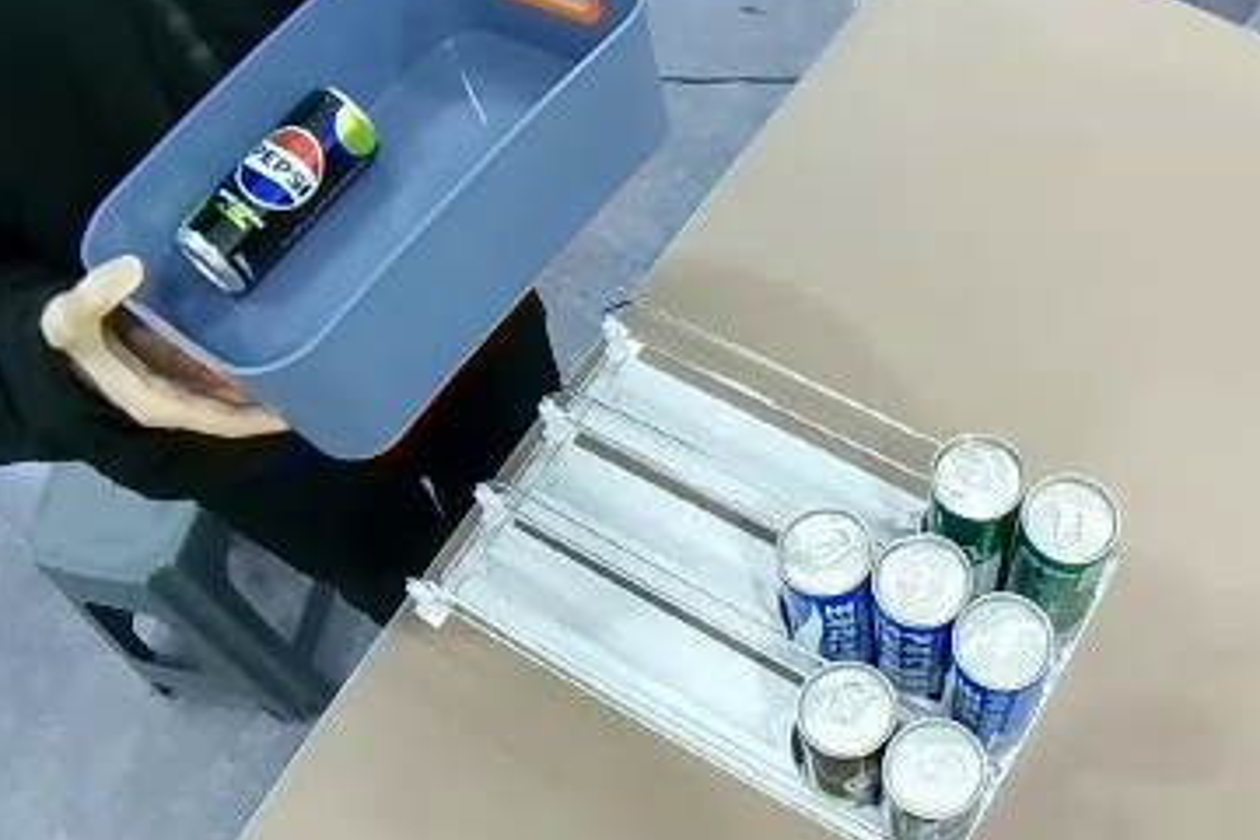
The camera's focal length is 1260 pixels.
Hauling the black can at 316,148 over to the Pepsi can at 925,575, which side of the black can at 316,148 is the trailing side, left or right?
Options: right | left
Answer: left
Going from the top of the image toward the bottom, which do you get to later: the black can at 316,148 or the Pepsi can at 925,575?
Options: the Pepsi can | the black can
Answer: the Pepsi can
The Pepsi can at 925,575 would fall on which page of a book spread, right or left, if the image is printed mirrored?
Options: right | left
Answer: left
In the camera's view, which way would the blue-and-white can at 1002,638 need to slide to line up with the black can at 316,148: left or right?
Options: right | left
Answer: left
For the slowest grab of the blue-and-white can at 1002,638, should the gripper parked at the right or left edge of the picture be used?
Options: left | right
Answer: left
